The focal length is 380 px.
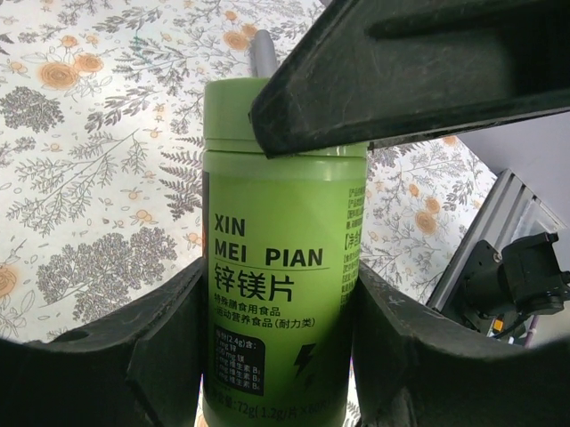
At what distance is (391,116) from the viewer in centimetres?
8.5

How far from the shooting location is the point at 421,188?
24.30 inches

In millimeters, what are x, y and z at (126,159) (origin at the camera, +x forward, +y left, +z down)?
(437, 181, -62)

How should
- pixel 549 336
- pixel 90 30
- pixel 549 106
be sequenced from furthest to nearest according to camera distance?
pixel 549 336 → pixel 90 30 → pixel 549 106

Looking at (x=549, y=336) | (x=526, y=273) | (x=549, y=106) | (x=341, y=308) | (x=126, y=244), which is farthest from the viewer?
(x=549, y=336)

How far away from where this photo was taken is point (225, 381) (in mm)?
110

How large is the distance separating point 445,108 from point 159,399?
3.59 inches

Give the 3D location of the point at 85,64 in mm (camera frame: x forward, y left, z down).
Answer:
(470, 246, -184)

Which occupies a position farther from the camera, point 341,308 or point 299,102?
point 341,308

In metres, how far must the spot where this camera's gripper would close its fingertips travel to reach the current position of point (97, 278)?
0.29

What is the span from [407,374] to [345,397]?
58 millimetres

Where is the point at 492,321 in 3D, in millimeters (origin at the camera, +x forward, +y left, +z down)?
(538, -294, 153)

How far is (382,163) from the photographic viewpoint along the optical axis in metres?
0.61

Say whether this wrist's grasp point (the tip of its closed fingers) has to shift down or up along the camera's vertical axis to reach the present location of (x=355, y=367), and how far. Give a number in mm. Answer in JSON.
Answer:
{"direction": "down", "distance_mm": 30}

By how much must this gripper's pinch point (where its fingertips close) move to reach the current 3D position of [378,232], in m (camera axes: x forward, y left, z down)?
(0.391, -0.135, 0.007)

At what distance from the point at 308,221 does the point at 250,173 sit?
0.02 metres

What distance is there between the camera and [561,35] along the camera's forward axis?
85 mm

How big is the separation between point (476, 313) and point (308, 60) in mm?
545

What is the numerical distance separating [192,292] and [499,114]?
91mm

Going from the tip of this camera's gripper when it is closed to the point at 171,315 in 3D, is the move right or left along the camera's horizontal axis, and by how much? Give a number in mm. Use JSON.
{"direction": "left", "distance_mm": 25}

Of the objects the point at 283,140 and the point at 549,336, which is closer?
the point at 283,140

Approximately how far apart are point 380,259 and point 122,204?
33.2 centimetres

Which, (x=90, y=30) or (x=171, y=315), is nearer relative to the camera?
(x=171, y=315)

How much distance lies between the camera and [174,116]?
48.8 centimetres

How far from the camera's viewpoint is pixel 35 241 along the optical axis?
363 mm

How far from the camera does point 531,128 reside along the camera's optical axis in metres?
0.68

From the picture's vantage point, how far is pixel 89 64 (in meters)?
0.47
